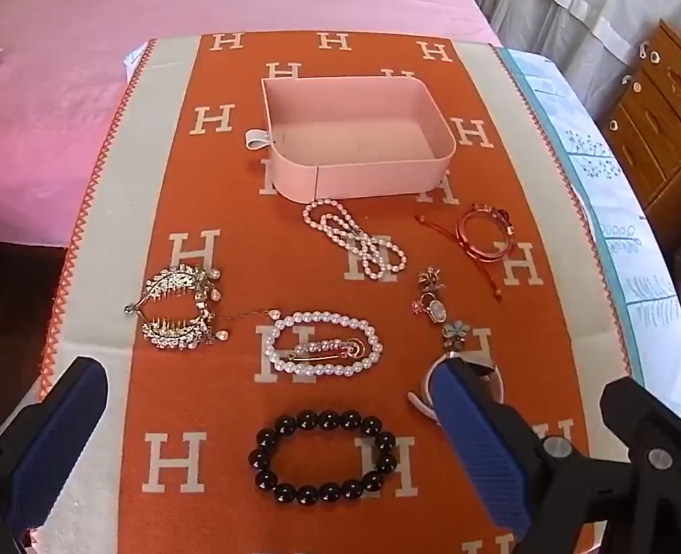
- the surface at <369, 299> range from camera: 34 centimetres
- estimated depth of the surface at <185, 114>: 42 centimetres
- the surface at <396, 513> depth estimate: 26 centimetres
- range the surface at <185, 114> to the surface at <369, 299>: 29 centimetres
